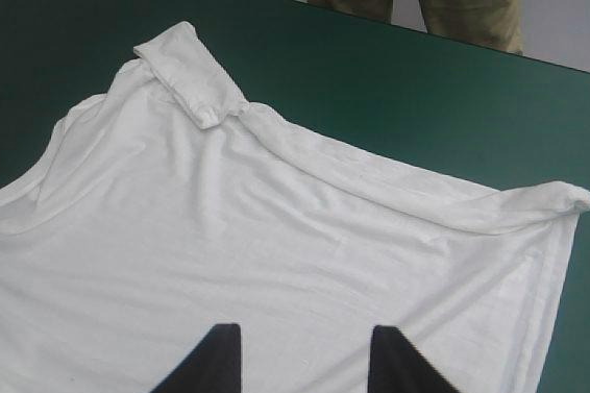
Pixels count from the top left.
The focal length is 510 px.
[INFO] L/R of the T-shirt at (178, 211) w.r.t. gripper: Left
[INFO] fingertips to the T-shirt at (178, 211) along approach axis: 414 mm
